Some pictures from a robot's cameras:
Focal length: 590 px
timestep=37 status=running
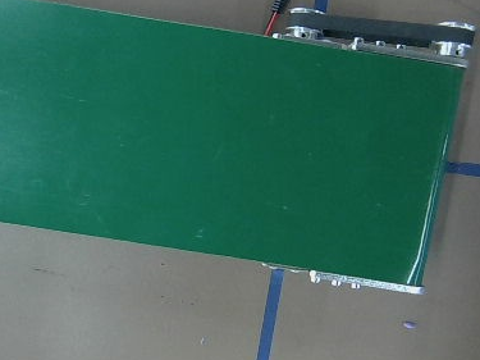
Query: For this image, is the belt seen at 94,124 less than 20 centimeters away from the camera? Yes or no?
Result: No.
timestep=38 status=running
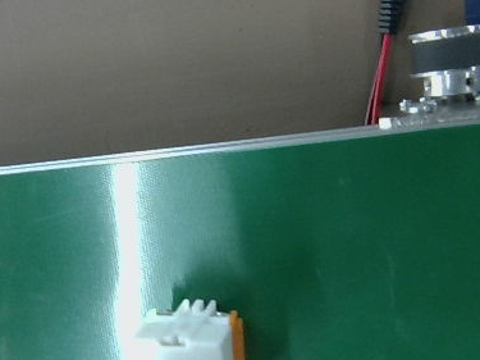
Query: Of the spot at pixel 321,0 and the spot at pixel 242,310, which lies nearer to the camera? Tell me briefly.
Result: The spot at pixel 242,310, by the look of it.
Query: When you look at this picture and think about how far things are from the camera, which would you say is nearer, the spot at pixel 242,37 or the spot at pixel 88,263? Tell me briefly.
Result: The spot at pixel 88,263, it seems.
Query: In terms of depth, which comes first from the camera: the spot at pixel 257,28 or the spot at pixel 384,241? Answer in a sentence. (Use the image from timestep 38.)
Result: It's the spot at pixel 384,241.
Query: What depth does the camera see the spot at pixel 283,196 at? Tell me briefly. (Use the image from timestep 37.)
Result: Maybe 40.6 centimeters.
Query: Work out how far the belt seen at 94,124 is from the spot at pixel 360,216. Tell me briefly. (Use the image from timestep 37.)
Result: Somewhere around 19.1 centimeters.
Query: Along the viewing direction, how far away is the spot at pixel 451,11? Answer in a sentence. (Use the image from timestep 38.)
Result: The spot at pixel 451,11 sits about 23.8 centimeters away.
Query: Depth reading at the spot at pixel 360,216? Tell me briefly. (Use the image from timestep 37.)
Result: 41.2 centimeters, roughly.
